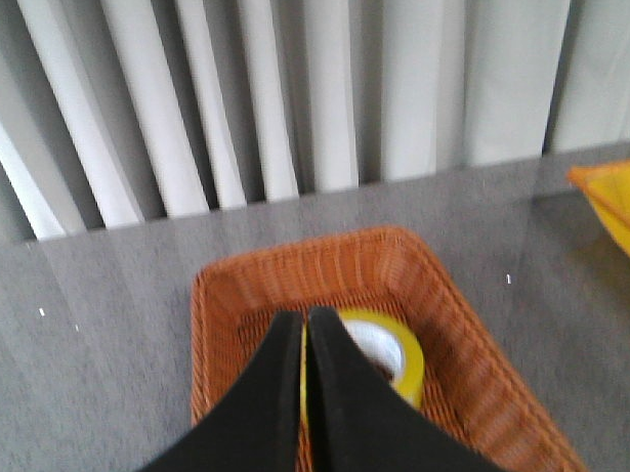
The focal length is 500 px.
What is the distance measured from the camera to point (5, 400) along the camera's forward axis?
0.50 m

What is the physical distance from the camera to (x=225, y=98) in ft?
2.20

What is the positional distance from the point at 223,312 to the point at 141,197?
0.30 m

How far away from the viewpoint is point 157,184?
2.468 ft

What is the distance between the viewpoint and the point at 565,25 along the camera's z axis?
679 millimetres

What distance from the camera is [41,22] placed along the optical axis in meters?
0.57

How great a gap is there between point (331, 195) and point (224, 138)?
0.18 metres

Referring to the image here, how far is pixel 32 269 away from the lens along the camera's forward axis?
672mm

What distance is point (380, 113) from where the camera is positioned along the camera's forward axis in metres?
0.73

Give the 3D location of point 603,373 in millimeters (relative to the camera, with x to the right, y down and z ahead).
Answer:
(257, 122, 456)

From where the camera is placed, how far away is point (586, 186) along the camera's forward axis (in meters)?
0.61

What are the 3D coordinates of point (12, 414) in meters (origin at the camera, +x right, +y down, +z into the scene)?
(-0.287, 0.169, 0.487)

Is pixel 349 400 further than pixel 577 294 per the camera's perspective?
No

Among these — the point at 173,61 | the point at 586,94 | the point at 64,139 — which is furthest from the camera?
the point at 586,94

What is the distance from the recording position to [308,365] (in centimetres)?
10.4

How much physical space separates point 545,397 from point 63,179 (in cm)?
64.2

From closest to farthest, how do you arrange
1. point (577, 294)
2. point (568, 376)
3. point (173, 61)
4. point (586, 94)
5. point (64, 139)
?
1. point (568, 376)
2. point (577, 294)
3. point (173, 61)
4. point (64, 139)
5. point (586, 94)

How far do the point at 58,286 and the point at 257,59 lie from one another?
38.1cm

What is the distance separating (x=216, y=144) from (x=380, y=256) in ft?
0.96

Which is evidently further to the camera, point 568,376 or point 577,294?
point 577,294

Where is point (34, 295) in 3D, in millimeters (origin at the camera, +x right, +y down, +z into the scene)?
(-346, 73, 629)

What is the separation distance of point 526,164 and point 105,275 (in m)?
0.63

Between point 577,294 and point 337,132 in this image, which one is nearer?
point 577,294
